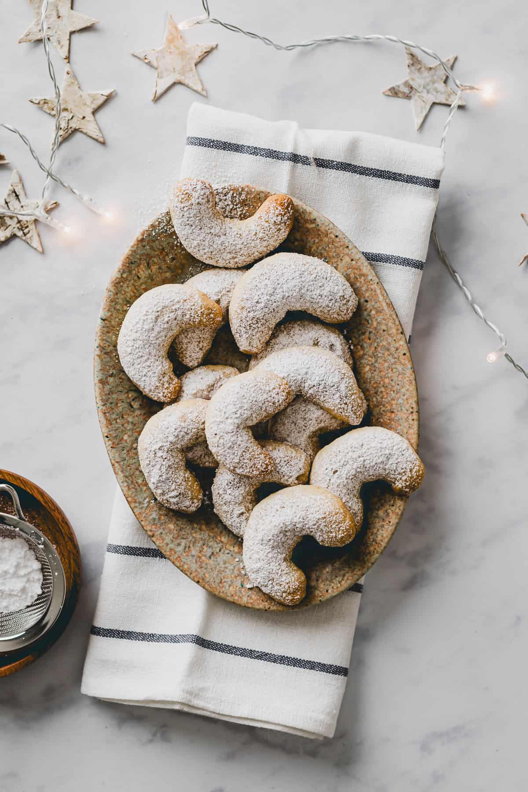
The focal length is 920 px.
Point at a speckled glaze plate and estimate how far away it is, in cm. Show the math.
Pixel: (370, 369)
Opposite edges: (230, 185), (278, 610)
Apparent size = √((278 - 230)² + (610 - 185)²) = 428 px
Physical size ≈ 22.1 cm
Distance = focal length · physical size / apparent size = 920 · 22.1 / 428 = 47.5 cm
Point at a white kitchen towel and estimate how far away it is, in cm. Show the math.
Pixel: (138, 579)
Opposite edges: (196, 712), (342, 132)
Apparent size = √((342 - 196)² + (712 - 132)²) = 598 px
Physical size ≈ 32.4 cm
Distance = focal length · physical size / apparent size = 920 · 32.4 / 598 = 49.8 cm
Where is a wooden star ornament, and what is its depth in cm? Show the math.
Pixel: (176, 61)
Opposite edges: (169, 16), (182, 84)
Apparent size = √((182 - 169)² + (84 - 16)²) = 69 px
Physical size ≈ 3.9 cm
Distance = focal length · physical size / apparent size = 920 · 3.9 / 69 = 52.0 cm
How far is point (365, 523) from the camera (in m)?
0.477
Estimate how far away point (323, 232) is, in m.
0.479
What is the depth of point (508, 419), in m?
0.527
